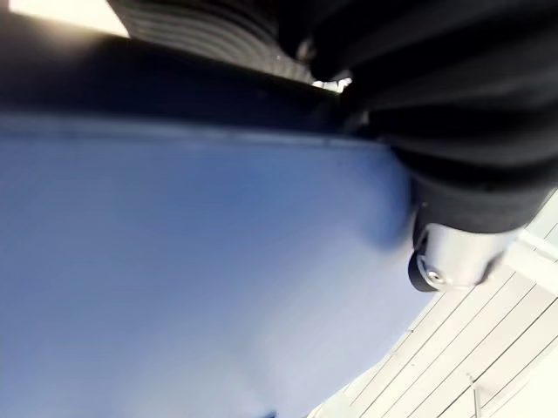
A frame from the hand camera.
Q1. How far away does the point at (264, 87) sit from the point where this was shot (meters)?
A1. 0.056 m

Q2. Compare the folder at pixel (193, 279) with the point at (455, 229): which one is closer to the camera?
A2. the folder at pixel (193, 279)

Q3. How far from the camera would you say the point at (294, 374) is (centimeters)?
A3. 11.4 cm

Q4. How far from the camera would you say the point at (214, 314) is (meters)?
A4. 0.068 m

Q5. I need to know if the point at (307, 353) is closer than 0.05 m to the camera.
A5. no

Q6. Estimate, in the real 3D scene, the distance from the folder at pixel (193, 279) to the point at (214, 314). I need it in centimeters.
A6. 1.5 cm

